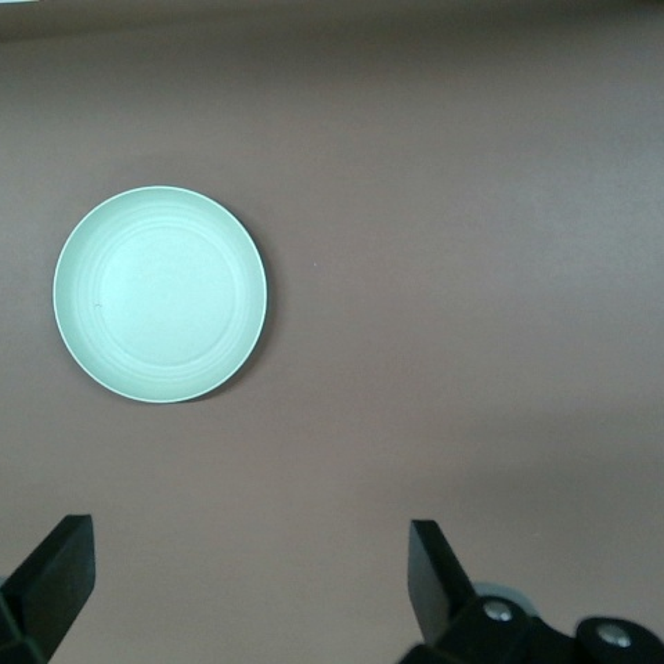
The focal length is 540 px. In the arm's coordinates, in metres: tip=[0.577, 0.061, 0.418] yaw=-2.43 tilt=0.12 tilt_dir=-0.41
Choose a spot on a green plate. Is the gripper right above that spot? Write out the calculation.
Green plate: pixel (161, 293)
Where the gripper would land: (297, 384)
Offset right in the picture: about -0.146 m
Offset up in the picture: about 0.101 m
Picture right, in the arm's axes = (cos(yaw), sin(yaw)) = (cos(-2.43), sin(-2.43)) = (-0.757, -0.653)
Picture up, in the arm's axes = (-sin(yaw), cos(yaw)) = (0.653, -0.757)
Move = offset right * picture right + offset up * picture up = -0.146 * (-0.757, -0.653) + 0.101 * (0.653, -0.757) = (0.176, 0.019) m
Goal = tip + move = (0.577, 0.061) + (0.176, 0.019) = (0.753, 0.080) m
Length of the move = sqrt(0.176^2 + 0.019^2) = 0.177 m
Lined up (within 0.02 m)? 0.177 >= 0.02, so no
